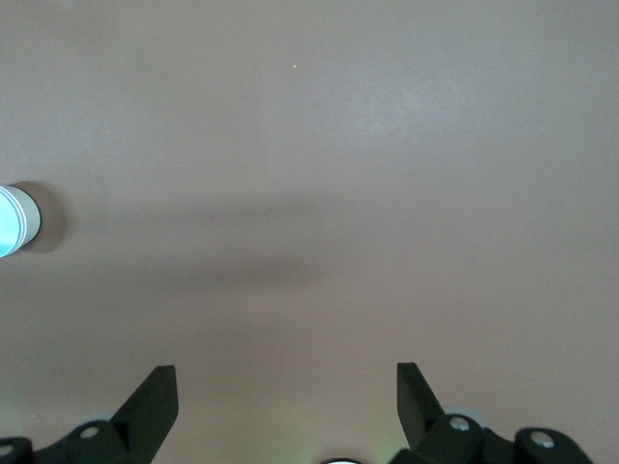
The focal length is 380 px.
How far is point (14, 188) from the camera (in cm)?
56.8
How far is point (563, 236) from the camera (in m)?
0.573
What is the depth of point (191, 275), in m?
0.629
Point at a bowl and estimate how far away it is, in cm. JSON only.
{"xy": [13, 221], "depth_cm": 55.4}
